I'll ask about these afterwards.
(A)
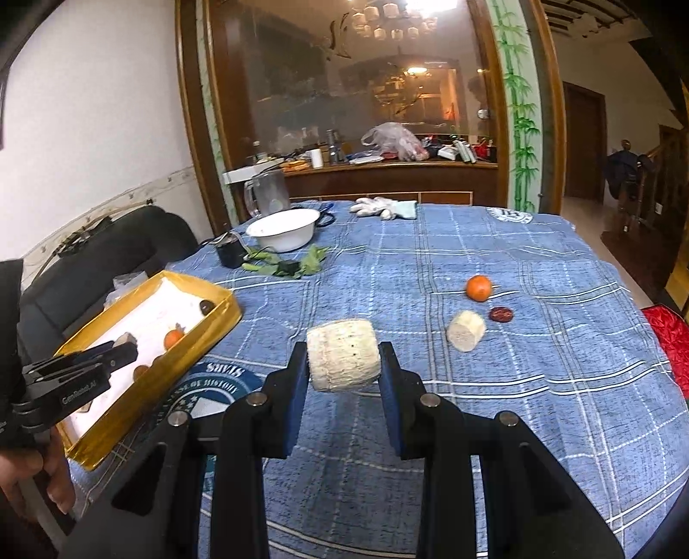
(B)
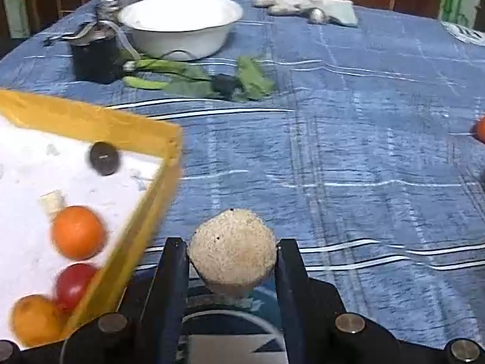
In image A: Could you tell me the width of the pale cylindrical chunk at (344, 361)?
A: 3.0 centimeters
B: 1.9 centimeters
A
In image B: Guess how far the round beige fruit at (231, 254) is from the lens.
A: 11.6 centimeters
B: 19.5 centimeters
A
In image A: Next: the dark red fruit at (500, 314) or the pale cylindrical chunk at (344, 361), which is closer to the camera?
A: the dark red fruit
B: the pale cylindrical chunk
B
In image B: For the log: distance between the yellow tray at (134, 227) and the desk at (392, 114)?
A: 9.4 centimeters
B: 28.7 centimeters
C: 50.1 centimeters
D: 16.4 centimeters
B
